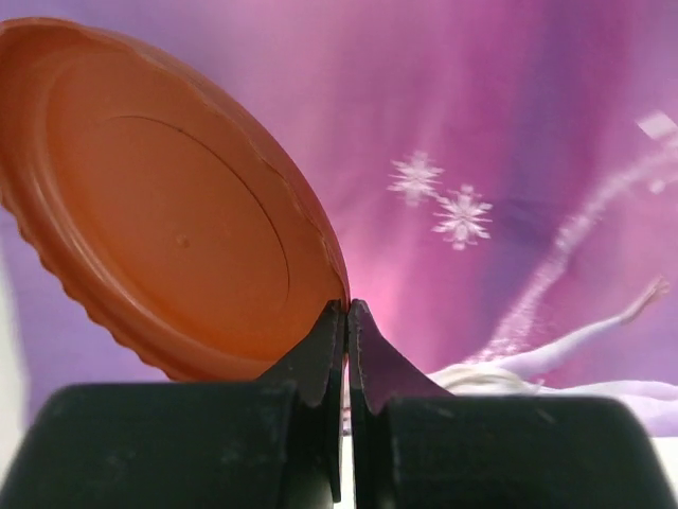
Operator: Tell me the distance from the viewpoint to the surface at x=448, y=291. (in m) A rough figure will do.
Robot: Measured from the camera, the surface at x=448, y=291 is 0.31m away.
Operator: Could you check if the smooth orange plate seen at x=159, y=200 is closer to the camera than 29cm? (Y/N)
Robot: Y
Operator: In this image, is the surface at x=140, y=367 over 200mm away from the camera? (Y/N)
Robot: Y
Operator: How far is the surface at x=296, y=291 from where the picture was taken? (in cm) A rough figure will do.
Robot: The depth of the surface at x=296, y=291 is 16cm.
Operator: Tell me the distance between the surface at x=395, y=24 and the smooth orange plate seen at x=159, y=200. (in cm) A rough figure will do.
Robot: The Euclidean distance from the surface at x=395, y=24 to the smooth orange plate seen at x=159, y=200 measures 18cm.
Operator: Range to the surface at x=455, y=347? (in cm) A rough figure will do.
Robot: The camera sees the surface at x=455, y=347 at a depth of 33cm.
